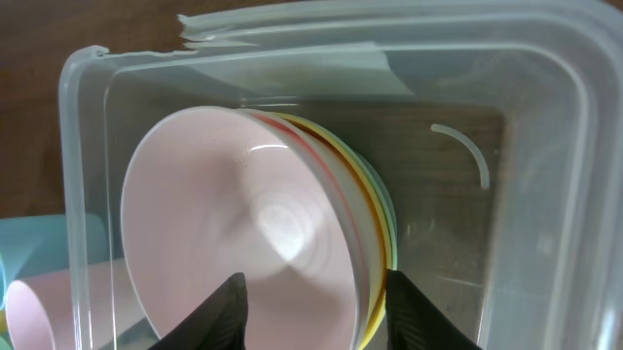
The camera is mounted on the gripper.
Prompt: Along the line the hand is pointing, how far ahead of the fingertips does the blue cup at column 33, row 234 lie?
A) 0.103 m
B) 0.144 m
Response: B) 0.144 m

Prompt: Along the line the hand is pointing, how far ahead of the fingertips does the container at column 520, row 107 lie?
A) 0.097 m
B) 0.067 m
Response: B) 0.067 m

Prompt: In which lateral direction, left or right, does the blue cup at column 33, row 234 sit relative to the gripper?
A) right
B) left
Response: B) left

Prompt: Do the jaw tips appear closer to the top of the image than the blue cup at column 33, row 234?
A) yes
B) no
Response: B) no

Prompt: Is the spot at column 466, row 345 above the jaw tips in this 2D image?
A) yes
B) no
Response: B) no

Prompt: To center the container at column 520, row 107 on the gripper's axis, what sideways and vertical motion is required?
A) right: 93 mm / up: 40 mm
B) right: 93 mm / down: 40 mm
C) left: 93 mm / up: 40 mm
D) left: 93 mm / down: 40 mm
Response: A) right: 93 mm / up: 40 mm

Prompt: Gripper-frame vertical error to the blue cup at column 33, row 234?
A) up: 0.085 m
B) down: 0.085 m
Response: B) down: 0.085 m

